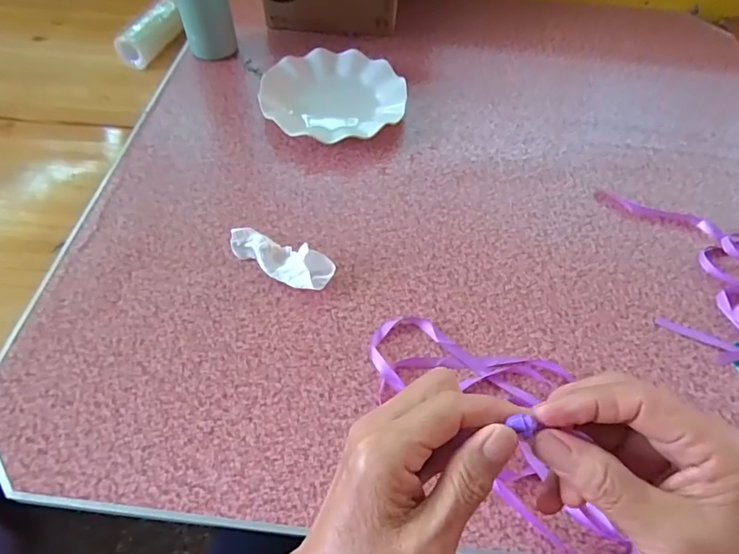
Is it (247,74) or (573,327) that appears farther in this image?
(247,74)

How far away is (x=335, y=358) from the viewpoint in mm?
423

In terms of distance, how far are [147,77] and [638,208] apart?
657mm

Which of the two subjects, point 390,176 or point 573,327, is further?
point 390,176

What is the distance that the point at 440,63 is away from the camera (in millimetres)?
684

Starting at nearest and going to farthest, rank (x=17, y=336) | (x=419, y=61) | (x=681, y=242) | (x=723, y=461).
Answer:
(x=723, y=461) → (x=17, y=336) → (x=681, y=242) → (x=419, y=61)

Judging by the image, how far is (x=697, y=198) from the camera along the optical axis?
547mm

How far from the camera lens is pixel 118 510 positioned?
34.7cm

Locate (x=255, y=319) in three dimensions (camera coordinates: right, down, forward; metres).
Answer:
(-0.105, 0.039, 0.441)

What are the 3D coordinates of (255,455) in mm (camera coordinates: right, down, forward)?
(-89, 139, 372)

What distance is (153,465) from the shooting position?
0.366 meters

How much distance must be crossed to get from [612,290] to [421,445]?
1.113 feet

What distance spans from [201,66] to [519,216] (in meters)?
0.473

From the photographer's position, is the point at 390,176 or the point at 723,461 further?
the point at 390,176

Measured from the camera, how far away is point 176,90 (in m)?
0.627

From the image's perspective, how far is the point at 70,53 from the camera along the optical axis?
26.99 inches

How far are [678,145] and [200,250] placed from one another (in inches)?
22.88

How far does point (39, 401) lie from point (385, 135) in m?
0.448

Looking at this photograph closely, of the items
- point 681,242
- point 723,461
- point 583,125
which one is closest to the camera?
point 723,461

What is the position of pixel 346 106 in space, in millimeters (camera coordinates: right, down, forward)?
(-30, -218, 613)

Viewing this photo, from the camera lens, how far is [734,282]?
0.476 metres

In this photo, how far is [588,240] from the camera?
1.663 ft

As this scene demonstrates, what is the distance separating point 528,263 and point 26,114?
64.5 centimetres
